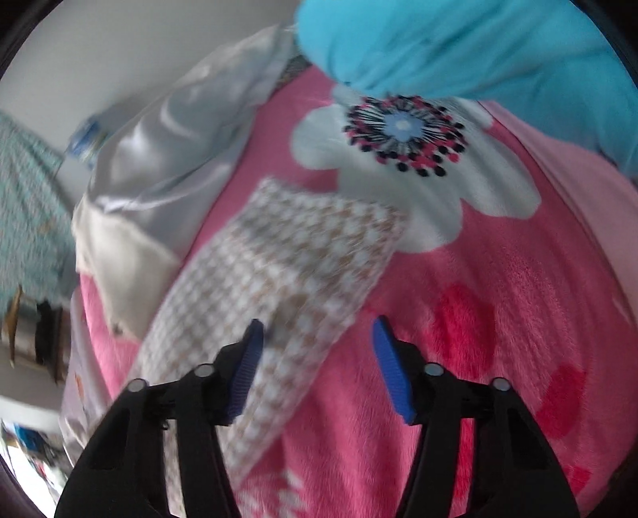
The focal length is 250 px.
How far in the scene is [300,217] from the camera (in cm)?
15.3

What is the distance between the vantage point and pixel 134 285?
182 millimetres

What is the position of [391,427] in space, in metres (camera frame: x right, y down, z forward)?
(0.038, 0.082, 0.099)

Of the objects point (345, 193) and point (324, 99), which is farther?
point (324, 99)

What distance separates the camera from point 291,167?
0.683ft

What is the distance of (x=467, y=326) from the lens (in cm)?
10.6

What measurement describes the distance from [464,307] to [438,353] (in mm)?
28

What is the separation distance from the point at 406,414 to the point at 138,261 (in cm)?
23.5

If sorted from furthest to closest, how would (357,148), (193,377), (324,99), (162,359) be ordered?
(324,99), (357,148), (162,359), (193,377)

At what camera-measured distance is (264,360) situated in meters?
0.118

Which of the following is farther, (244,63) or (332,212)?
(244,63)

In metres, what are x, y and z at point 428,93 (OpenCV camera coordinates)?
(0.096, -0.147, 0.157)

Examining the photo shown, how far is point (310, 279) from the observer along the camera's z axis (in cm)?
12.6

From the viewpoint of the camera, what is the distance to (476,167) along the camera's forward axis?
0.141 metres

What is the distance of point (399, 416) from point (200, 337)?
121 millimetres

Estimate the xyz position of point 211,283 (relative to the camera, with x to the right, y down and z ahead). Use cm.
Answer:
(-6.8, 1.3, 14.8)

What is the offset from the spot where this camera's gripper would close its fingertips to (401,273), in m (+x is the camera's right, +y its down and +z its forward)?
(0.046, -0.031, 0.003)

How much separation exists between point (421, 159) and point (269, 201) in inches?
4.66

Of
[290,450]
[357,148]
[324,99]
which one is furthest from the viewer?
[324,99]

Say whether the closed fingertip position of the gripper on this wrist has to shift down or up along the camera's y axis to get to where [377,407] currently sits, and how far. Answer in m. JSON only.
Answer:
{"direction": "down", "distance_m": 0.037}

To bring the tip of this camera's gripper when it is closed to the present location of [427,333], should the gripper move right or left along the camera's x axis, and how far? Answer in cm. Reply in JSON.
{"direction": "right", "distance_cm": 5.6}

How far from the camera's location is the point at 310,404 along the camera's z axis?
119 mm

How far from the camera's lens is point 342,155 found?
0.629ft

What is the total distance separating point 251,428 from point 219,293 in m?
0.083

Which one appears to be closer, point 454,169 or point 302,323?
point 302,323

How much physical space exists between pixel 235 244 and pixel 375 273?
89 mm

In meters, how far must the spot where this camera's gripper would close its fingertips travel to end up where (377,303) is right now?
0.036
